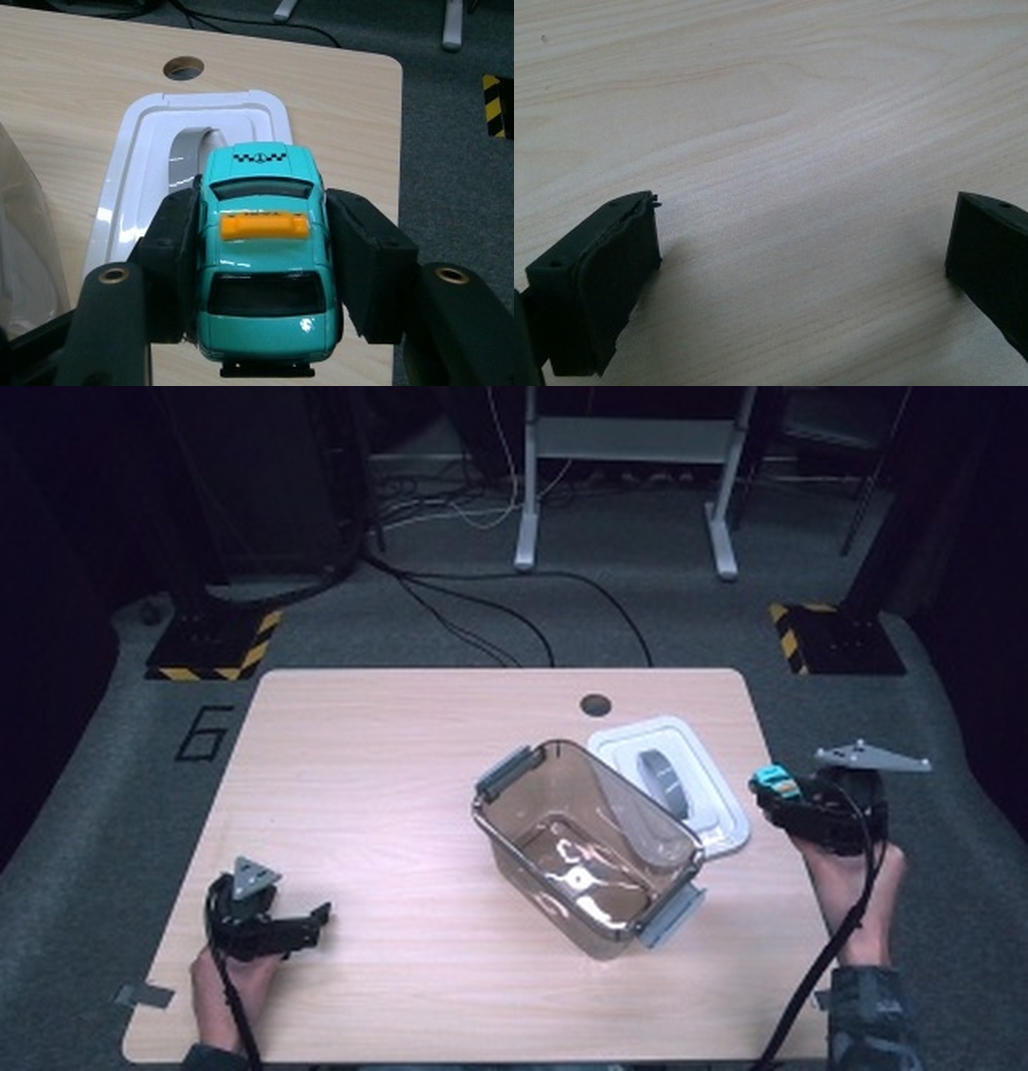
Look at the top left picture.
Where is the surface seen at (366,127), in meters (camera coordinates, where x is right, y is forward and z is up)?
(0.110, 0.359, 0.066)

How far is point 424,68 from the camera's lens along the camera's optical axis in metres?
1.441

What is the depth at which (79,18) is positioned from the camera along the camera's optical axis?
48.4 centimetres

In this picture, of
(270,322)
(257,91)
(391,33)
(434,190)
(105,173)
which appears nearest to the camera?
(270,322)

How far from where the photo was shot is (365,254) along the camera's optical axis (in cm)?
7.4

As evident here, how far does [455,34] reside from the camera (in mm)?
1513

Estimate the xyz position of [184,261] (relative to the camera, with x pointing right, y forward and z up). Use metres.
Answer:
(-0.015, 0.073, -0.014)

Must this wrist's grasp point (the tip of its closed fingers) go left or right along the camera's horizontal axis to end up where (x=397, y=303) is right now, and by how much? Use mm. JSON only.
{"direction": "right", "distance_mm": 28}

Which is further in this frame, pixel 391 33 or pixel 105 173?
pixel 391 33

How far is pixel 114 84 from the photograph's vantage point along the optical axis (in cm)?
39.6

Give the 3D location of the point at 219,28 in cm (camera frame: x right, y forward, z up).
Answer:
(-18.0, 163.6, 77.9)

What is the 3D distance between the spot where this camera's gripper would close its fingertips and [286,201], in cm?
2.2

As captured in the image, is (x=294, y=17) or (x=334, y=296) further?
(x=294, y=17)

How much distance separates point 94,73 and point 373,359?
413 millimetres

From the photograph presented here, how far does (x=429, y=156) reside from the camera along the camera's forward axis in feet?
3.827

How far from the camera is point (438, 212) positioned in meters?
1.044

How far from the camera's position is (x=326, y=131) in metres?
0.355

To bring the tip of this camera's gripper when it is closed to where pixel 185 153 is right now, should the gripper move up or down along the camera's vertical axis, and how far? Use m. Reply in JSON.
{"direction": "up", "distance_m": 0.037}

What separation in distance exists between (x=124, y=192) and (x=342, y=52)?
312mm

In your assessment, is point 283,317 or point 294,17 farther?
point 294,17

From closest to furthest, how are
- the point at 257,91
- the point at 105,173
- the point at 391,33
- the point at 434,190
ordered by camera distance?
1. the point at 105,173
2. the point at 257,91
3. the point at 434,190
4. the point at 391,33

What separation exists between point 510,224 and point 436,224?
20.2 cm

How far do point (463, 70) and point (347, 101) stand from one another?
1.333 metres

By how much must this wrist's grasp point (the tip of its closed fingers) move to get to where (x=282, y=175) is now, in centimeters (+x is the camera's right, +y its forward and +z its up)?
(0.6, -1.7, 1.1)

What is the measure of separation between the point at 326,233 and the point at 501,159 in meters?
1.315

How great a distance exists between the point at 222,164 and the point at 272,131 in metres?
0.250

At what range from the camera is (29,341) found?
5.9 centimetres
